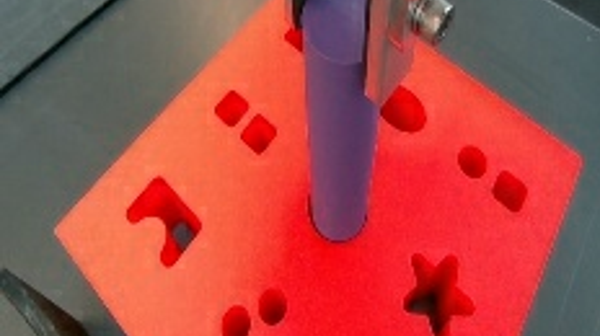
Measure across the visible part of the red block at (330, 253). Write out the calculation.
True size ≈ 24.3 cm
Edges: (110, 171), (521, 325)
Apparent size = √((521 - 110)² + (325 - 171)²) = 439 px
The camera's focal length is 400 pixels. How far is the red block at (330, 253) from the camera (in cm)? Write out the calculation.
Depth = focal length × true size / apparent size = 400 × 24.3 / 439 = 22.1 cm
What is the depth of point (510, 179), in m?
0.249
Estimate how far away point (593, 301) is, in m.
0.266
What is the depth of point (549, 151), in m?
0.255
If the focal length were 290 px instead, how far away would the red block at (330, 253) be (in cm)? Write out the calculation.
Depth = focal length × true size / apparent size = 290 × 24.3 / 439 = 16.1 cm
